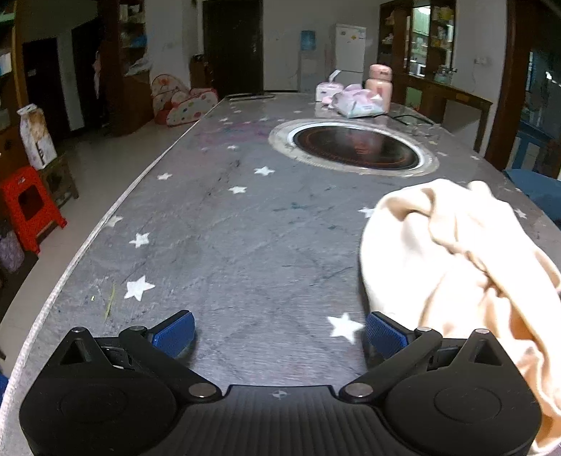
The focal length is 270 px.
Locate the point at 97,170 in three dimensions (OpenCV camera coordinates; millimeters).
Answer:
(-1781, -600, 2133)

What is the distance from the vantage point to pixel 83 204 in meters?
1.621

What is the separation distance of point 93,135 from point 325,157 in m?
4.411

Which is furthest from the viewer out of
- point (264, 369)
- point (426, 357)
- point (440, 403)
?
point (264, 369)

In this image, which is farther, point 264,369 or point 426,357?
point 264,369

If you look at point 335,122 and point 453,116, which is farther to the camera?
point 453,116

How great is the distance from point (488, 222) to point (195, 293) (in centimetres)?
27.4

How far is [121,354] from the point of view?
77 mm

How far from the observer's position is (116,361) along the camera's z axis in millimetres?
79

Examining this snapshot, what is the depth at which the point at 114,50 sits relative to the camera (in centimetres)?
234.6

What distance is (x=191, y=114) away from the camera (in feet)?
9.824

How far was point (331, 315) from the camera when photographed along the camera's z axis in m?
0.171

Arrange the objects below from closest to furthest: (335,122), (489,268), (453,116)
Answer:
(489,268) → (335,122) → (453,116)

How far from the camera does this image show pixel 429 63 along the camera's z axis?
2528 mm

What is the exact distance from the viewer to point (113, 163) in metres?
2.207

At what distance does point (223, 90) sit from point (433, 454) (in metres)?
4.864

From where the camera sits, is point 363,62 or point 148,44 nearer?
point 148,44

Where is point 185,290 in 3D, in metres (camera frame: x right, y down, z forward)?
(-0.071, 0.045, 0.187)

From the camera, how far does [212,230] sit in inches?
9.70

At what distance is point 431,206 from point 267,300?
6.57 inches

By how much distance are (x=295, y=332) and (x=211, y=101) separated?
3422 mm

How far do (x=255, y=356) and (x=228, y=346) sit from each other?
0.061ft

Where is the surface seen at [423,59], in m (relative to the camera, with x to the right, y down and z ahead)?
(2.330, -2.822, 3.301)
